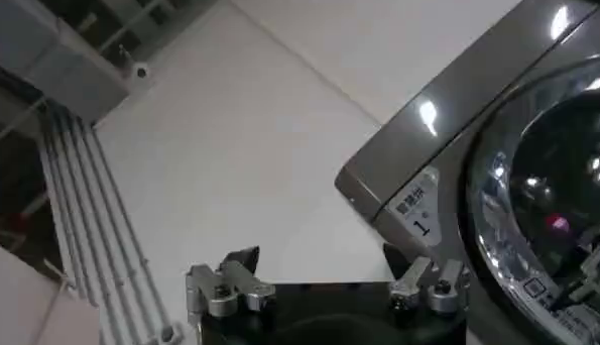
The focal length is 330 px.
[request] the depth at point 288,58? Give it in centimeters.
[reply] About 206.8cm.
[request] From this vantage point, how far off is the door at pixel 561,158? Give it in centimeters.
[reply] About 62.8cm.
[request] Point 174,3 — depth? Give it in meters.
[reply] About 2.885m.
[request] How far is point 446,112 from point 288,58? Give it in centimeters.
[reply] About 154.0cm.
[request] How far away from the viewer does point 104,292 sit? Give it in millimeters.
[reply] About 1731mm.
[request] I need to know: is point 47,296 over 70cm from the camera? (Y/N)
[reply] Y.
